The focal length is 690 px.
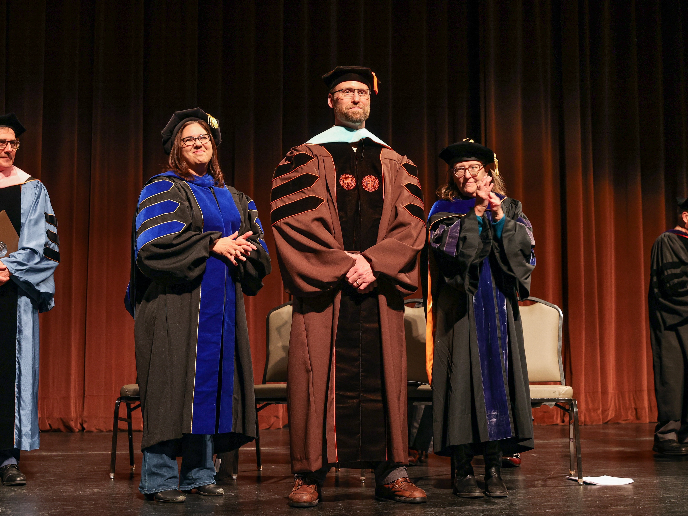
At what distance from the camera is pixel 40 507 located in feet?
9.29

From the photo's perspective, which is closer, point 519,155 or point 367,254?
point 367,254

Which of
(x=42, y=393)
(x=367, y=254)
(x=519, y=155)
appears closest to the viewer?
(x=367, y=254)

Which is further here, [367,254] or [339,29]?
[339,29]

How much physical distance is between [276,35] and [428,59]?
1.54 metres

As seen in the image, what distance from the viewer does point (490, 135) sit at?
6.68 m

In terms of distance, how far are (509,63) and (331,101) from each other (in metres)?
3.97

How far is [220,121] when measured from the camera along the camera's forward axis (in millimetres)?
6291

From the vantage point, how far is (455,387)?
315cm

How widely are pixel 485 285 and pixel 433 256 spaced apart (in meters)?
0.28

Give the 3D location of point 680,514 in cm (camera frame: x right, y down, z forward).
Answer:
(133, 101, 274)

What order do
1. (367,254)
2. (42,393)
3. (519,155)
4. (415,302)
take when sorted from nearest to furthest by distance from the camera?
(367,254), (415,302), (42,393), (519,155)

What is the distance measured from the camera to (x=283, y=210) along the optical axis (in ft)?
10.3

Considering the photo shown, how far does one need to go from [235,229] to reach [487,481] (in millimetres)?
1675

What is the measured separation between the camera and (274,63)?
635 centimetres

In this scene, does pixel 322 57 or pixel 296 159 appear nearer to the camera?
pixel 296 159

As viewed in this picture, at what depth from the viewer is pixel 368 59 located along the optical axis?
663 centimetres

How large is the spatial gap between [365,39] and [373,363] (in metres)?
4.37

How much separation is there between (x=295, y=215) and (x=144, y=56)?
382cm

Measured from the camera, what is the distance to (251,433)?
319cm

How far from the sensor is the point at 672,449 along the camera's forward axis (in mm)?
4546

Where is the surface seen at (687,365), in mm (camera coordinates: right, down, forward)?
(2419, 756, 4884)

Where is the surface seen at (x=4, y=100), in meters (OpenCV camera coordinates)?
(-2.88, -1.34, 5.83)
